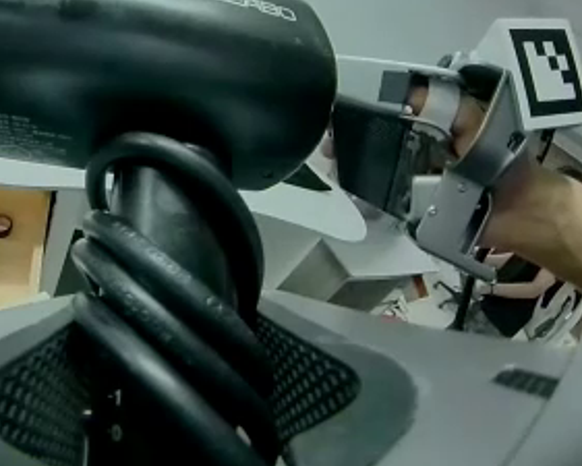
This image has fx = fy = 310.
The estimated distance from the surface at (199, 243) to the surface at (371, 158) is 6 in.
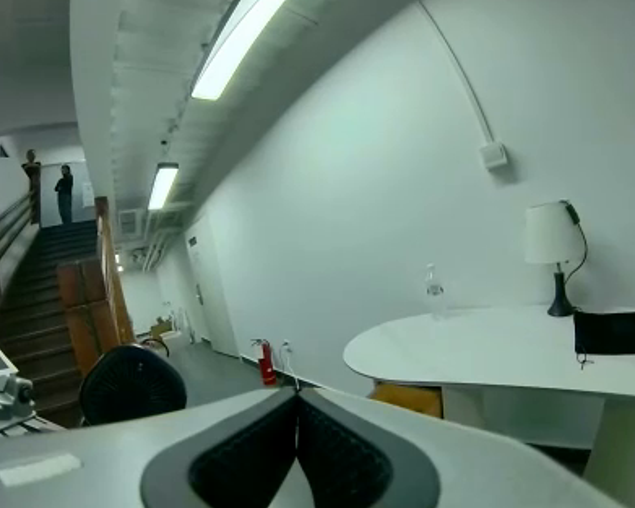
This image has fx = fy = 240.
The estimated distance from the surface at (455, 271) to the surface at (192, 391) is 105 in.
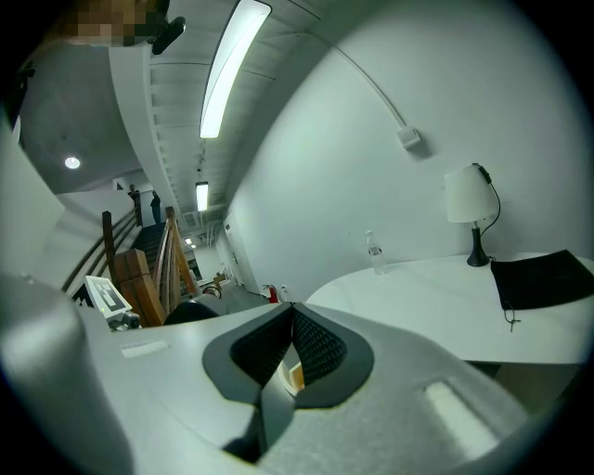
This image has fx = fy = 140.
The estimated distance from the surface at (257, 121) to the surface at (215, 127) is 22 in.
